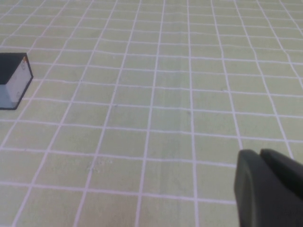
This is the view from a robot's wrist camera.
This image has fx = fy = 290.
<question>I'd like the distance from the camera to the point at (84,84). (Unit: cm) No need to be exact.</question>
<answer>About 38 centimeters.</answer>
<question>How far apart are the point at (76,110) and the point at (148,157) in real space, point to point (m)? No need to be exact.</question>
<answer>Estimated: 0.11 meters.</answer>
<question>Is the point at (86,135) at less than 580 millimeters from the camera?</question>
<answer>Yes</answer>
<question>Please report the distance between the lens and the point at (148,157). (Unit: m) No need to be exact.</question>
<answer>I'd say 0.29 meters.</answer>
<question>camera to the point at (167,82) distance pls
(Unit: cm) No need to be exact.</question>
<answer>It's roughly 39 centimeters from the lens.</answer>
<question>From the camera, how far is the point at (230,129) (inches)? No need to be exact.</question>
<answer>Somewhere near 13 inches.</answer>
